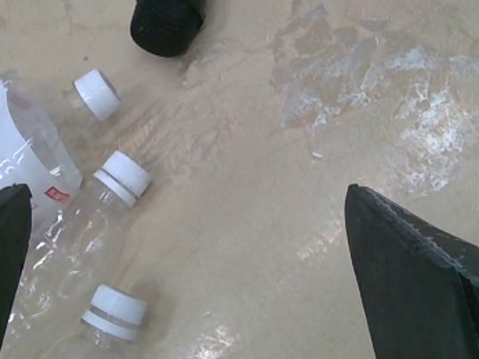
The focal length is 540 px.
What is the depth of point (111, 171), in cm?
32.6
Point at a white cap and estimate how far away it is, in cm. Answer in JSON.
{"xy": [116, 314], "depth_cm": 28.5}
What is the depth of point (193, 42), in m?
0.387
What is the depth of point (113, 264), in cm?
33.9
